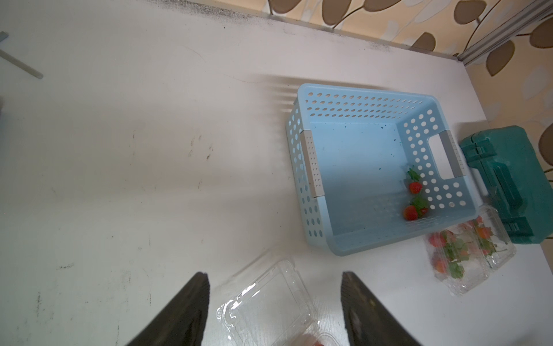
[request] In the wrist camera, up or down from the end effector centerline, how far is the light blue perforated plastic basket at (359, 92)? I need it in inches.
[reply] Up by 2 inches.
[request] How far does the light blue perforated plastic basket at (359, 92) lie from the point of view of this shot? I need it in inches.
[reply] Around 12 inches.
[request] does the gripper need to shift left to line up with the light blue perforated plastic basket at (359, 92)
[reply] No.
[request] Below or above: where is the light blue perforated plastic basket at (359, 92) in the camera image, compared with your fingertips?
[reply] Above.
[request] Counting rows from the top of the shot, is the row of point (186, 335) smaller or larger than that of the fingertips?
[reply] Larger.
